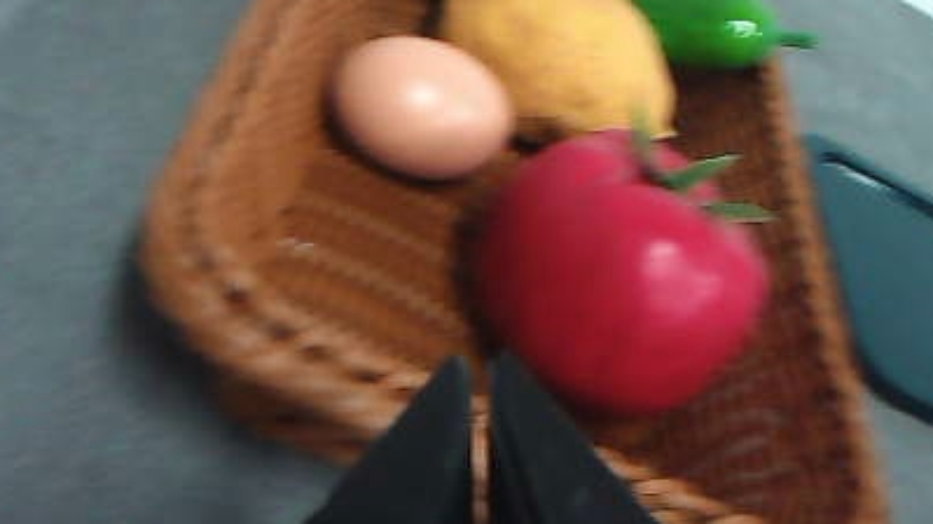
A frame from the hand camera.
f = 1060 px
<question>what's the forward distance to the orange-yellow fruit seen at x=562, y=33 from the fingertips along the gripper's axis</question>
<answer>24.3 cm</answer>
<question>Looking at the gripper, is the green pepper off to its left or its right?</question>
<answer>right</answer>
<question>Should the TCP slide left or right to align with the orange-yellow fruit seen at x=562, y=33?</question>
<answer>right</answer>
<question>How much farther forward along the gripper's pointing direction is the tomato than the fingertips?</question>
<answer>13.2 cm</answer>
<question>Distance from the end of the fingers to the pale pinkish fruit seen at x=419, y=104, please.</question>
<answer>20.7 cm</answer>
<question>How far is the green pepper beyond where the jaws currently end, along the gripper axis?</question>
<answer>30.2 cm</answer>
<question>Determine the left-right offset of the tomato from the fingertips.</question>
<answer>right: 3.4 cm</answer>
